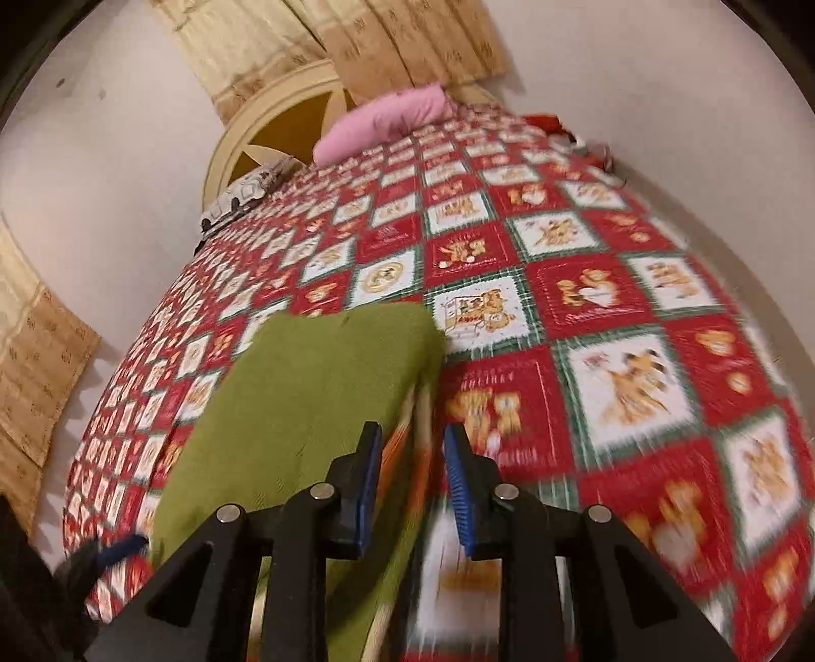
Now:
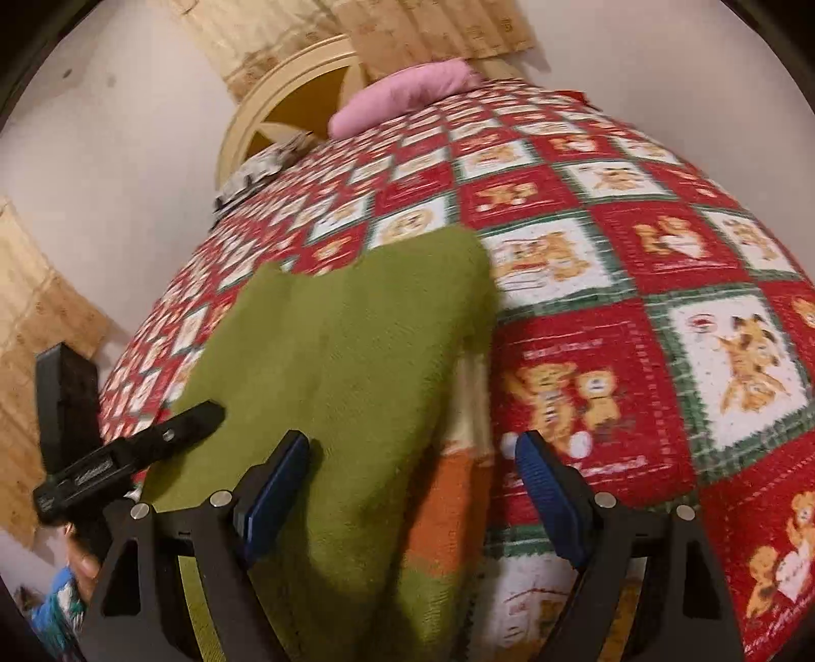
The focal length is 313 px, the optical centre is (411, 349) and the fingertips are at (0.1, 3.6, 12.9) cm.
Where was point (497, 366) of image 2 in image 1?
[442, 393]
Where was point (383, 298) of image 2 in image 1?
[366, 353]
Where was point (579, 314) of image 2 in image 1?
[500, 357]
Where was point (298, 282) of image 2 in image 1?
[301, 328]
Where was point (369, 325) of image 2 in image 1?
[355, 369]
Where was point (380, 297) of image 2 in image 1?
[364, 352]
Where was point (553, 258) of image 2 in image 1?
[488, 313]
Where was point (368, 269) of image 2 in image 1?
[354, 327]
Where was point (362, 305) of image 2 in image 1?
[352, 357]
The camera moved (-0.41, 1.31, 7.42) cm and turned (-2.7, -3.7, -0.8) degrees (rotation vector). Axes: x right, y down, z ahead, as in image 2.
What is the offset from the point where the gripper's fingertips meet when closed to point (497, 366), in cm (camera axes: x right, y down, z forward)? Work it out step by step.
Same point in image 1: (442, 393)
Lens distortion: small
With the camera's turn undone = (442, 393) rotated by (2.7, 3.7, 0.8) degrees = (462, 379)
Shift in x = 462 − 497 = -35 px
Pixels from centre = 462 − 411 = 51 px
Depth = (focal length × move right − pixels from centre × move ahead) / shift = (313 × (-0.41) − 51 × 7.42) / (-35) = (-128.33 − 378.42) / (-35) = -506.75 / (-35) = 14.5 cm
Right of the camera = (x − centre x) × depth / focal length = (497 − 411) × 14.5 / 313 = 4.0 cm
Down from the camera = (y − centre y) × depth / focal length = (366 − 349) × 14.5 / 313 = 0.8 cm
From the fingertips = (right, down, depth) − fingertips = (4.0, 0.8, 14.5) − (0.1, 3.6, 12.9) = (3.9, -2.8, 1.6) cm
Is that point where the fingertips would close? no
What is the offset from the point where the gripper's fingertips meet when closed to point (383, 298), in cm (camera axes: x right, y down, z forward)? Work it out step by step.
Same point in image 1: (366, 353)
Lens distortion: small
With the camera's turn undone = (366, 353) rotated by (2.7, 3.7, 0.8) degrees = (387, 338)
Shift in y = 338 − 298 = 40 px
Pixels from centre = 338 − 349 = -11 px
Depth = (focal length × move down − pixels from centre × move ahead) / shift = (313 × 1.31 − (-11) × 7.42) / 40 = (410.03 − (-81.62)) / 40 = 491.65 / 40 = 12.3 cm
Right of the camera = (x − centre x) × depth / focal length = (383 − 411) × 12.3 / 313 = -1.1 cm
Down from the camera = (y − centre y) × depth / focal length = (298 − 349) × 12.3 / 313 = -2.0 cm
From the fingertips = (right, down, depth) − fingertips = (-1.1, -2.0, 12.3) − (0.1, 3.6, 12.9) = (-1.2, -5.6, -0.6) cm
Is that point where the fingertips would close? no
